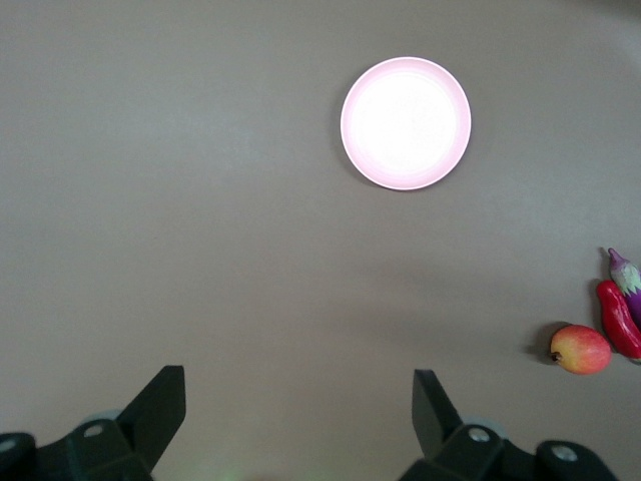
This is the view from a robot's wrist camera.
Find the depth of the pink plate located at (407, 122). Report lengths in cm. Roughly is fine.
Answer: 61 centimeters
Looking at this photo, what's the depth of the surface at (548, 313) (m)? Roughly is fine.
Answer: 0.65 meters
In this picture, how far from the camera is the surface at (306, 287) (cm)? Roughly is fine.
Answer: 66 centimeters
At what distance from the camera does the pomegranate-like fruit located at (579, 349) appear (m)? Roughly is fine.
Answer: 0.60 meters
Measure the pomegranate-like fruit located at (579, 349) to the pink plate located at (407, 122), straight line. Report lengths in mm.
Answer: 442 millimeters
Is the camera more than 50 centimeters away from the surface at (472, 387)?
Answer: Yes
